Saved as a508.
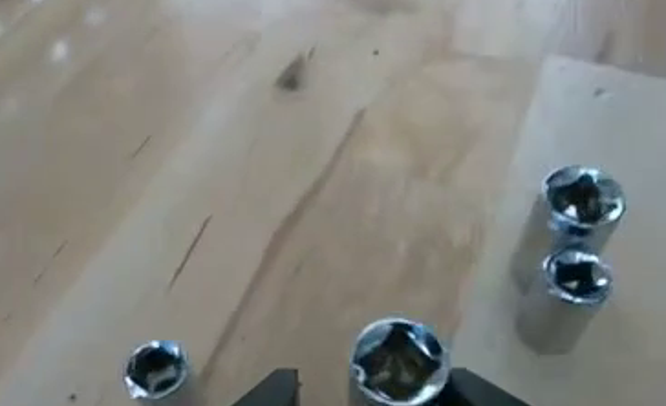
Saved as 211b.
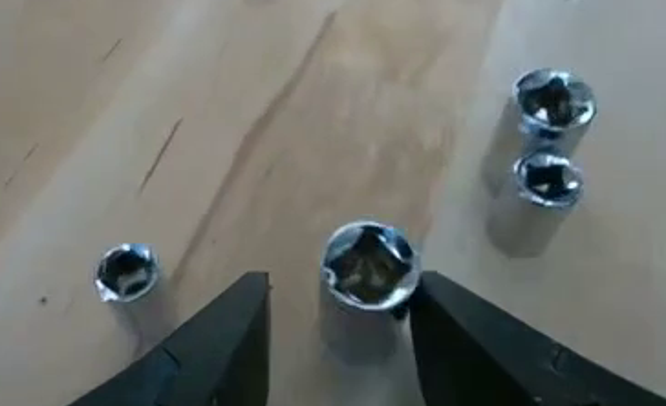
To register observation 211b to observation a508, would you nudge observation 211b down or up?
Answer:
down
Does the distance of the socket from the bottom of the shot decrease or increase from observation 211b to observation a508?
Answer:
decrease
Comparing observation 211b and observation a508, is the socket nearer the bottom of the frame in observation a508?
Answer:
yes
